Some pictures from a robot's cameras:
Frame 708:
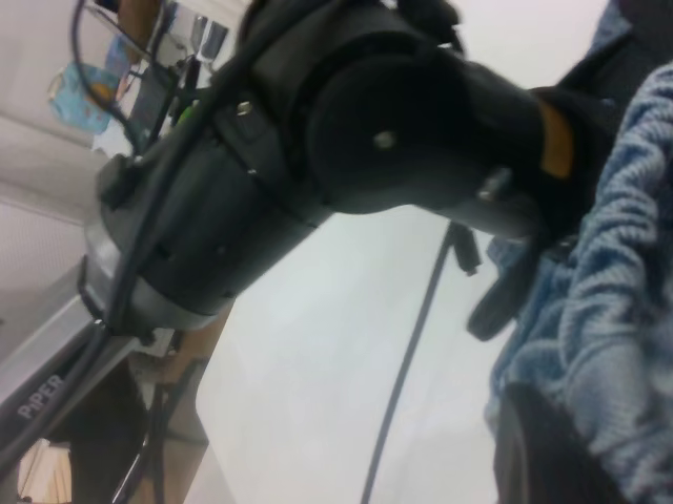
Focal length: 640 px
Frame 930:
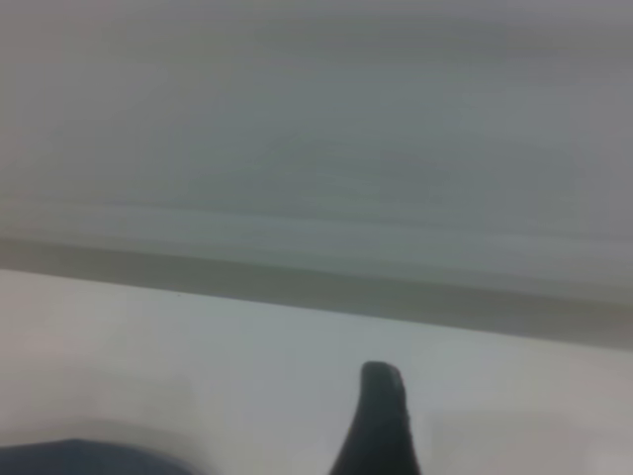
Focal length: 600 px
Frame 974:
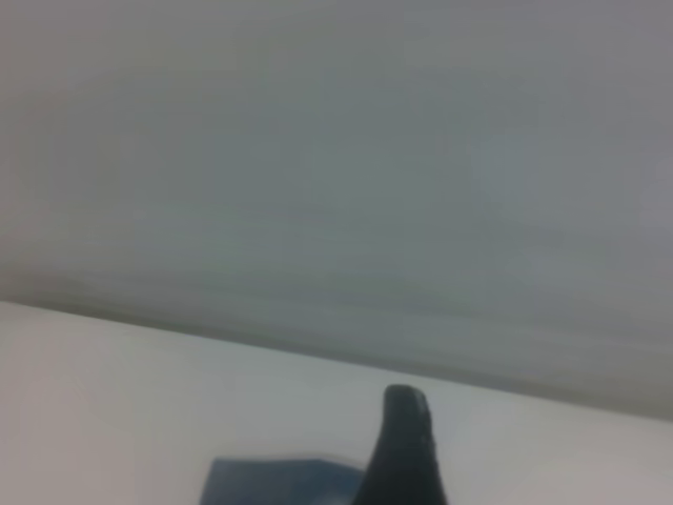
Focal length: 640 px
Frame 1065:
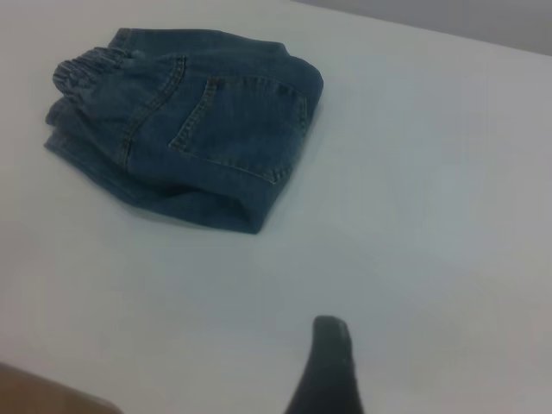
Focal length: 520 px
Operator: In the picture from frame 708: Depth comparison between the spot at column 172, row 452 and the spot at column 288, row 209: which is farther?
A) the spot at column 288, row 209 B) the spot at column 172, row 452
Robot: B) the spot at column 172, row 452
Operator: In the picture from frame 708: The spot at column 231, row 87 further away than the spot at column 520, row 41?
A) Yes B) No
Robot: B) No
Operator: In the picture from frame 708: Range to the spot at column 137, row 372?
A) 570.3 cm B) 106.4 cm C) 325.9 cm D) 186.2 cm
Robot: C) 325.9 cm
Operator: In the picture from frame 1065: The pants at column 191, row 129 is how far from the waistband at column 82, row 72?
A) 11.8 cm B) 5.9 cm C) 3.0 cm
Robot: A) 11.8 cm
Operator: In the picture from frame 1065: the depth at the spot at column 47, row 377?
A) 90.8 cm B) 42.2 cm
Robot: B) 42.2 cm
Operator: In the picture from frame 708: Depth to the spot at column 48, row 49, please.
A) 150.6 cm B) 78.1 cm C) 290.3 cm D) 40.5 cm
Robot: C) 290.3 cm
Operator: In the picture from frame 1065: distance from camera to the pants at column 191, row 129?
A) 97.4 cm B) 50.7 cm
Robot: B) 50.7 cm
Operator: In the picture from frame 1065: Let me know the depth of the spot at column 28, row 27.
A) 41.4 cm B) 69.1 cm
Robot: B) 69.1 cm
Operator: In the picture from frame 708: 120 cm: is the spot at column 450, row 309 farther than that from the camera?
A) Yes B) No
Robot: B) No
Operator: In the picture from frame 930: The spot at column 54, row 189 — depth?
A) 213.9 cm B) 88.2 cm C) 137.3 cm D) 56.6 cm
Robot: D) 56.6 cm
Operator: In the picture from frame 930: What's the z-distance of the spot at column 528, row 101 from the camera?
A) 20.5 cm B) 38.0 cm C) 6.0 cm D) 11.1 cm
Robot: B) 38.0 cm
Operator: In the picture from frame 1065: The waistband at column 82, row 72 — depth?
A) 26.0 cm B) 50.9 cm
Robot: B) 50.9 cm
